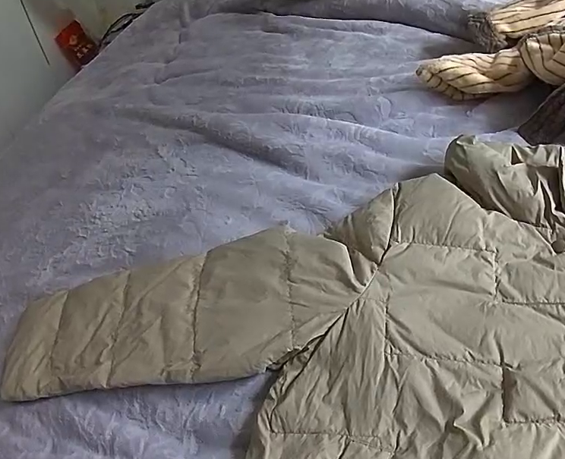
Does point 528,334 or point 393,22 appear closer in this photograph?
point 528,334

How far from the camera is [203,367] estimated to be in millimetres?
405

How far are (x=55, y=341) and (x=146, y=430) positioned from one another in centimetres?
18.0

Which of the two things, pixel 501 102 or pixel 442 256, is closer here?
pixel 442 256

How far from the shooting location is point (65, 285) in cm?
61.1

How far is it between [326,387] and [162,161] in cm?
51.8

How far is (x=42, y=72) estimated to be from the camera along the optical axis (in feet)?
6.932

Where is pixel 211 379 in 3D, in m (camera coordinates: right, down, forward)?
(-0.068, 0.131, 0.404)

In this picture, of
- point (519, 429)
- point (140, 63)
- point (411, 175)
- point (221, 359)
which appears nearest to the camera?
point (519, 429)

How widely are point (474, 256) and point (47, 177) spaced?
31.73 inches

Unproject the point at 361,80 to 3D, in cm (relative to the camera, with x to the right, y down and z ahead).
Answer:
(12.3, -26.1, 77.8)

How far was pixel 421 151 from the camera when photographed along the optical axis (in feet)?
1.951

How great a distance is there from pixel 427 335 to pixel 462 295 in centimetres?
5.0

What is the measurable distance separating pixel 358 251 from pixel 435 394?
0.541ft

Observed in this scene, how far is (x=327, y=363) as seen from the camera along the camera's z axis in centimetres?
37.9

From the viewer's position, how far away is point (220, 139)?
74.1cm

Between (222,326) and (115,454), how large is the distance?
0.171 metres

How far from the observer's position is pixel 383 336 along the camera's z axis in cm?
37.8

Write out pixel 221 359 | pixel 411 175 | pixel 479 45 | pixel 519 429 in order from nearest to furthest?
pixel 519 429, pixel 221 359, pixel 411 175, pixel 479 45

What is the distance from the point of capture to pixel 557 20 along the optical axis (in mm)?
677

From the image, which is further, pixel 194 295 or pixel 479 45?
pixel 479 45

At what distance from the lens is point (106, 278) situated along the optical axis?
0.529 meters

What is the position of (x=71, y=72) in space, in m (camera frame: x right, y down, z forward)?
(-1.173, -0.885, 2.262)
